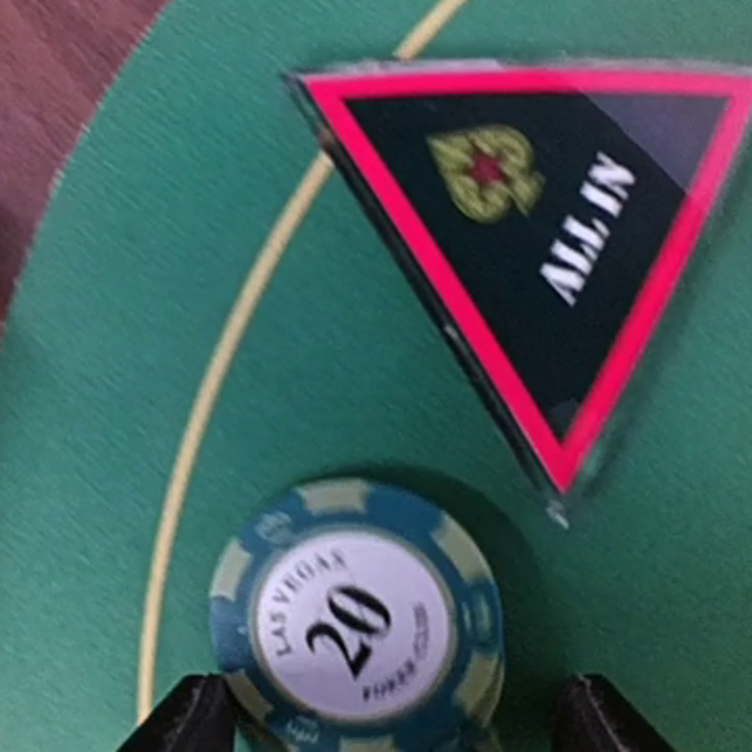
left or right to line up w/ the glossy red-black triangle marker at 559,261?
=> I'm going with right.
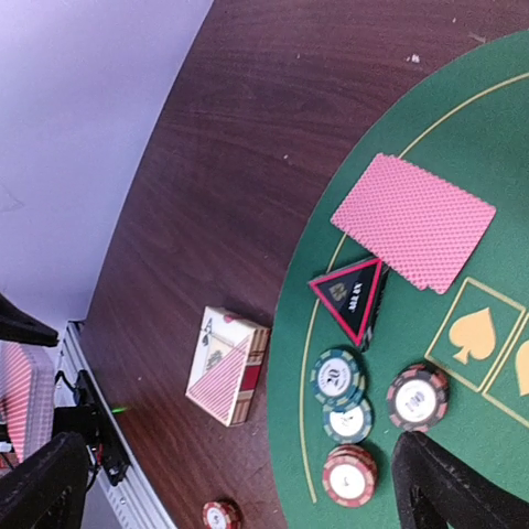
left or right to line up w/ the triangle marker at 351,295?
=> I'm going with right.
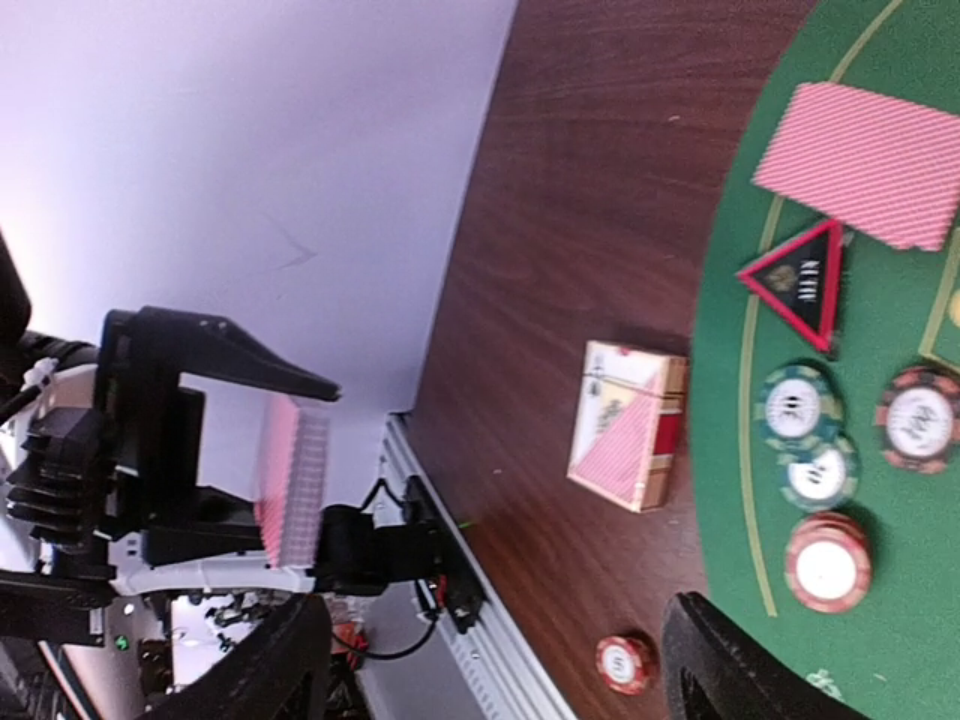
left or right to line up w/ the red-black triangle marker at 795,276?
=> I'm going with right.
